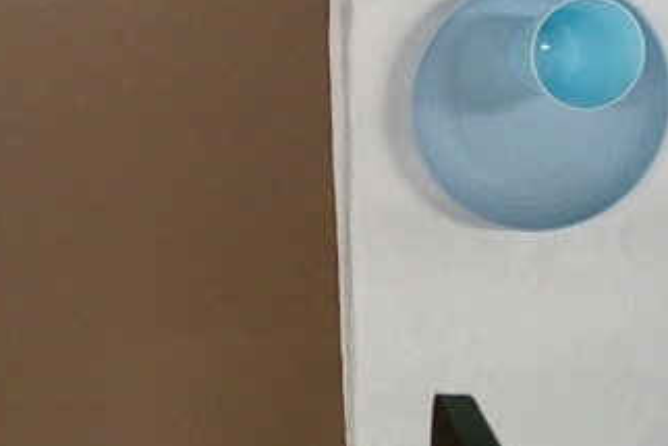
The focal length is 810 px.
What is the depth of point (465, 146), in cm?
62.8
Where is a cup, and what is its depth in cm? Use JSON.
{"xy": [588, 50], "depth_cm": 59.5}
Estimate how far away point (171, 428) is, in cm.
67.4
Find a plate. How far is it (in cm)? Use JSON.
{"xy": [498, 142], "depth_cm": 62.8}
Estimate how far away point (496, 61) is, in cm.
62.1
